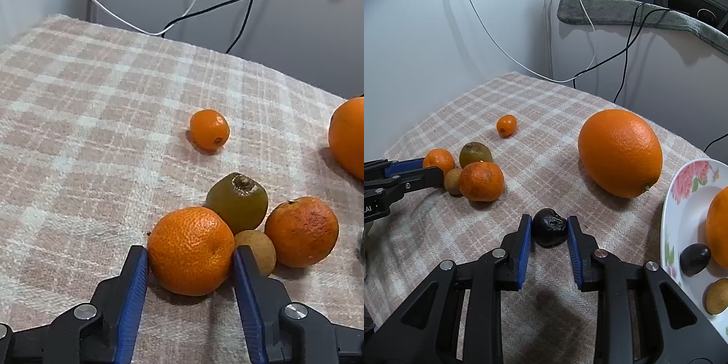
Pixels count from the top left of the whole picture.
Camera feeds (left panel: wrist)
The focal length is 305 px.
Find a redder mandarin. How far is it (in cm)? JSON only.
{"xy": [301, 231], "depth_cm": 13.3}
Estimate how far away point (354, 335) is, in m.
0.069
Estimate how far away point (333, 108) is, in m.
0.292
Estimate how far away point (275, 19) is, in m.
0.410
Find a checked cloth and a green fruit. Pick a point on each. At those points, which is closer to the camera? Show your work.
Checked cloth: at (59, 124), depth ~ 17.6 cm
Green fruit: at (237, 196), depth ~ 14.3 cm
Compare the depths: 14.3 < 17.6
Closer to the camera: green fruit
